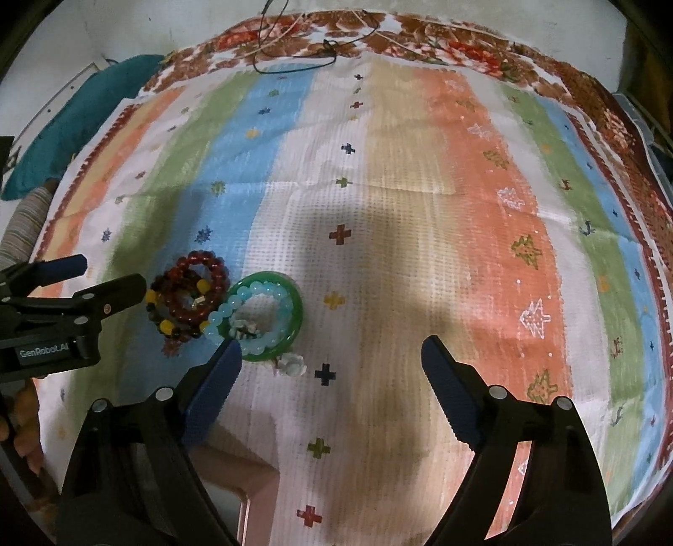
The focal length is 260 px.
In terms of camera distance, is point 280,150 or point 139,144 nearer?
point 280,150

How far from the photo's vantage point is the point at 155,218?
25.5 cm

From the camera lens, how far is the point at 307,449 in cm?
15.3

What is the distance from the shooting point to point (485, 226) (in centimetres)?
21.9

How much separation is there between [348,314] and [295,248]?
0.074m

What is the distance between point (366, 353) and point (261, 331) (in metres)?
0.080

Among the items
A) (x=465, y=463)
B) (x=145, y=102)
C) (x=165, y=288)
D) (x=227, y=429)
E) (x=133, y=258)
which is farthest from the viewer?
(x=145, y=102)

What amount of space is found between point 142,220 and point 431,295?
33.6cm

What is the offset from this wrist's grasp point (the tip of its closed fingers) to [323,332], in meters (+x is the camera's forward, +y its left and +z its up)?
(0.059, 0.010, -0.006)

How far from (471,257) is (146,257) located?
13.08 inches

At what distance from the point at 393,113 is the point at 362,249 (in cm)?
22.9

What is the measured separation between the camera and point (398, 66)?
1.260ft

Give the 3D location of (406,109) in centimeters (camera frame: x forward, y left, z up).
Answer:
(30.8, -10.1, 23.7)

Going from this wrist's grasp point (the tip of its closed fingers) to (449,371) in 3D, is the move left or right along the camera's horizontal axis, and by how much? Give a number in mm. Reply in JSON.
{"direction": "right", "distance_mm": 41}

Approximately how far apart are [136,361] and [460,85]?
0.641 m

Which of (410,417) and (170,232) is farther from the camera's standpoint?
(170,232)

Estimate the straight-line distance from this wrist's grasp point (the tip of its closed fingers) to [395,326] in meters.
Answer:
0.072

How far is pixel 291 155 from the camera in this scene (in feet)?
0.883

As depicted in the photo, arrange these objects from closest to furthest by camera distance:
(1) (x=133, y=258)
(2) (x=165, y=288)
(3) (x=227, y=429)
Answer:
(3) (x=227, y=429)
(2) (x=165, y=288)
(1) (x=133, y=258)

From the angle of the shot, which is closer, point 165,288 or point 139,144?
point 165,288

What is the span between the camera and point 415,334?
184mm

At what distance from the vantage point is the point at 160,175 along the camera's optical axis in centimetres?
28.9

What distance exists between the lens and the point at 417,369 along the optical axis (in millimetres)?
172

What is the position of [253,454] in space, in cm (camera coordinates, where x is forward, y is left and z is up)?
(15.3, 6.1, -13.5)

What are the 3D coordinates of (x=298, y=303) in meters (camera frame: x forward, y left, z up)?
(0.192, 0.028, -0.022)

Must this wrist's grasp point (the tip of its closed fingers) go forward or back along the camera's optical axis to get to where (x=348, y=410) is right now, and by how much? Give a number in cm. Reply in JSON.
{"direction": "forward", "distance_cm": 3.3}

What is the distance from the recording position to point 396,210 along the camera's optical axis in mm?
228
